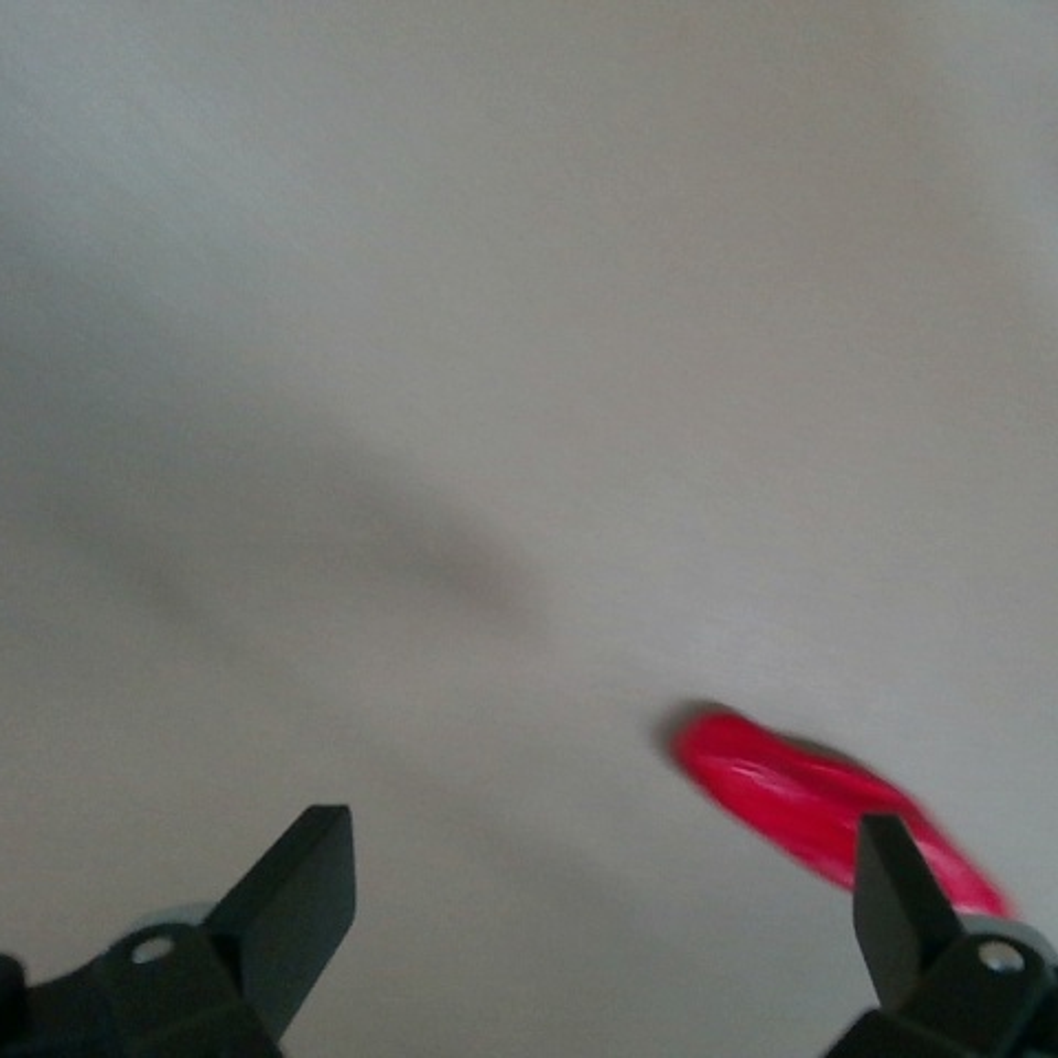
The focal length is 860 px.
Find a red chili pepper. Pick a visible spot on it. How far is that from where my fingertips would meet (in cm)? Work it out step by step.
Where the fingertips would meet: at (605, 861), depth ≈ 16.4 cm
Red chili pepper: at (801, 799), depth ≈ 27.0 cm
Ahead = object depth - fingertip depth = 27.0 - 16.4 = 10.6 cm
Right of the fingertips ≈ 5.5 cm
Down from the fingertips ≈ 2.0 cm
Distance = √(ahead² + right² + down²) = √(10.6² + 5.5² + 2.0²) = 12.1 cm
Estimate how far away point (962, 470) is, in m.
0.300
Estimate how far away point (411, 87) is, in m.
0.252
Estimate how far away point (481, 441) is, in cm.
26.4
